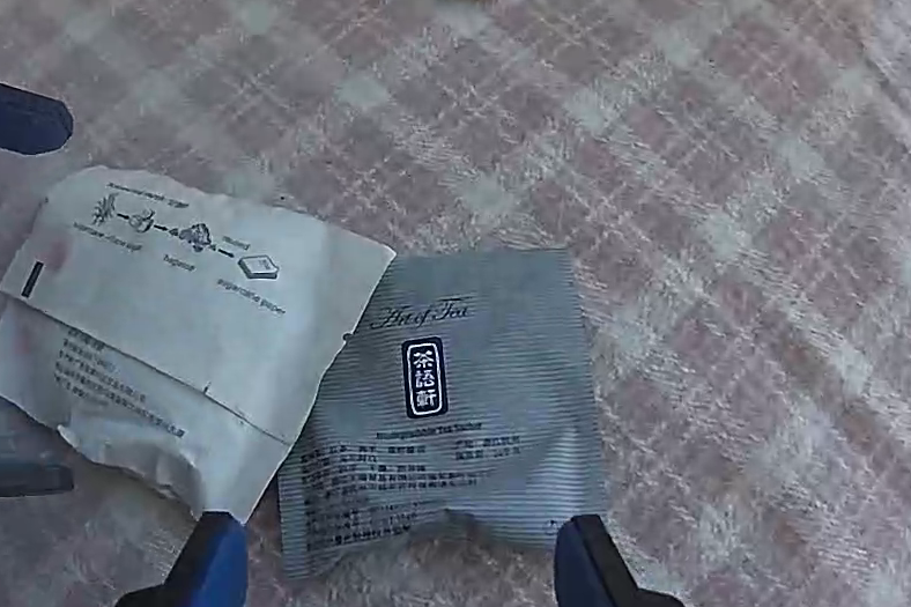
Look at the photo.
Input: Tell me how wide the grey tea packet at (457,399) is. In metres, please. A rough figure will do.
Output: 0.07 m
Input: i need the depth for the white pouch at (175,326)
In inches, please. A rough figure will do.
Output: 6 in
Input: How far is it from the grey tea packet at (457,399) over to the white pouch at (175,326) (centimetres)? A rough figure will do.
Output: 7 cm
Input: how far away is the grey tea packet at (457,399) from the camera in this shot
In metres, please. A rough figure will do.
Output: 0.16 m
